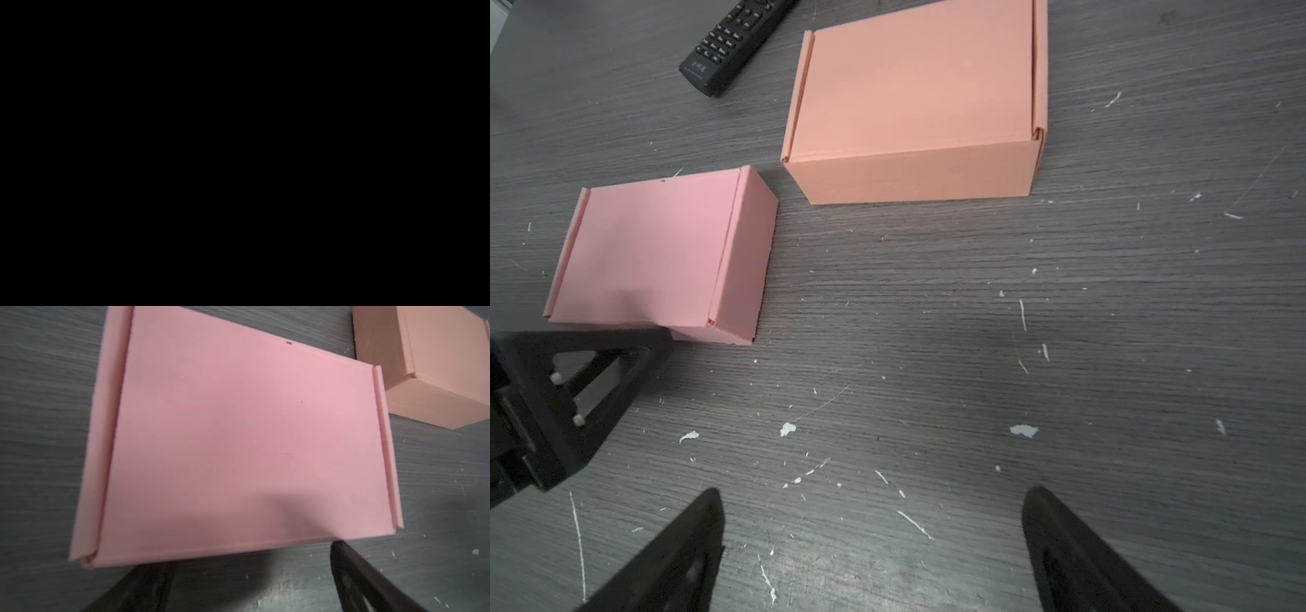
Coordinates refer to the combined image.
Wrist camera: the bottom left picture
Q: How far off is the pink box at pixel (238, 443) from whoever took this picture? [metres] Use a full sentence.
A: The pink box at pixel (238, 443) appears at a camera distance of 0.083 m.
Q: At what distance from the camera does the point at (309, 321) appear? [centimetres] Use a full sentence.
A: The depth of the point at (309, 321) is 16.3 cm.
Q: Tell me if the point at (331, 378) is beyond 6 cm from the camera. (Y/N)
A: Y.
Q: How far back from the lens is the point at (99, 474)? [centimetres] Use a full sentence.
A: The camera is separated from the point at (99, 474) by 6.0 cm.
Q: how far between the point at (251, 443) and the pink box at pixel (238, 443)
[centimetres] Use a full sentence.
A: In the real scene, the point at (251, 443) and the pink box at pixel (238, 443) are separated by 0.6 cm, point to point.
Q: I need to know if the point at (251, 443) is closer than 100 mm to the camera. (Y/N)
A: Y.
